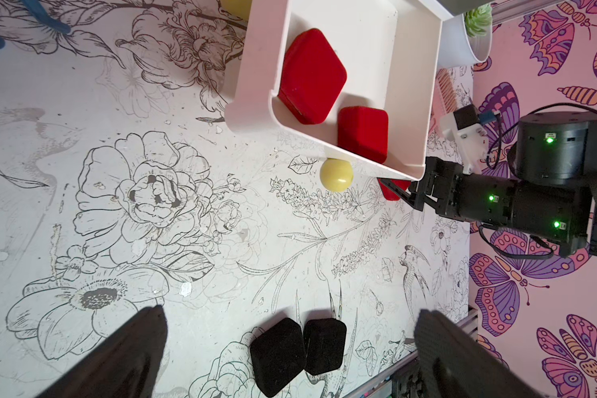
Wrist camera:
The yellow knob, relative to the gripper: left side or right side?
right
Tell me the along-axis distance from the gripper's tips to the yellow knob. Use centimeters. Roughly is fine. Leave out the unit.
14
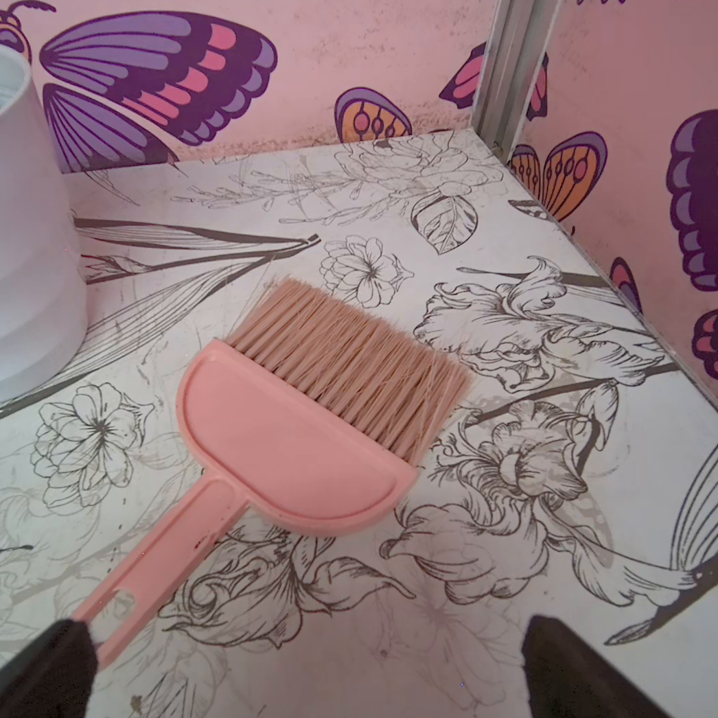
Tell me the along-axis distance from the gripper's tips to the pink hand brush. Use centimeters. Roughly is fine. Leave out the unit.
13
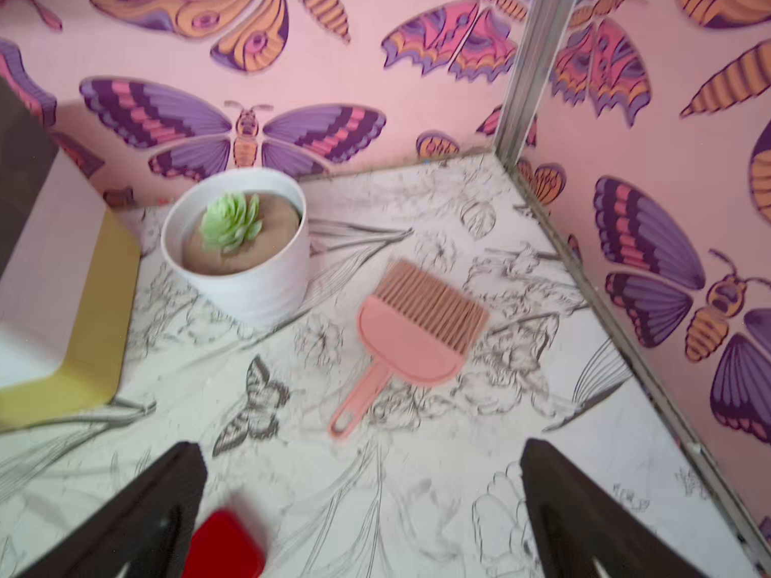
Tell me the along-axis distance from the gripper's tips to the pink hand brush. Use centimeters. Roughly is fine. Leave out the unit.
24
